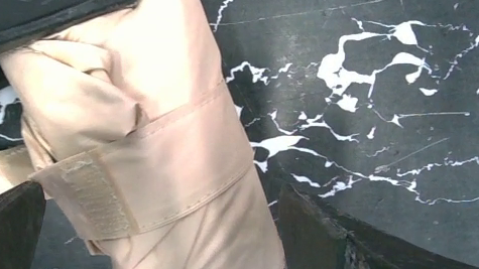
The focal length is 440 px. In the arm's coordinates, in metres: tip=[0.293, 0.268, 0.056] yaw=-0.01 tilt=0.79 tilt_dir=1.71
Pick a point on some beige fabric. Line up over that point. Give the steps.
Beige fabric: at (152, 182)
Going straight down, the gripper lands at: (158, 191)
Offset right in the picture ≈ 0.001 m
Offset up in the picture ≈ 0.006 m
Picture right, in the arm's axes = (cos(yaw), sin(yaw)) = (cos(-0.01), sin(-0.01)) = (1.000, -0.010)
Picture up, in the arm's axes = (-sin(yaw), cos(yaw)) = (0.010, 1.000)
Move = offset right · picture right + offset up · picture up = 0.001 · (1.000, -0.010) + 0.006 · (0.010, 1.000) = (0.001, 0.006) m
Goal = tip + move = (0.293, 0.268) + (0.001, 0.006) = (0.294, 0.274) m
Distance to move = √(0.001² + 0.006²) = 0.006 m
Lined up before the move (within 0.02 m)? 0.006 < 0.02, so yes
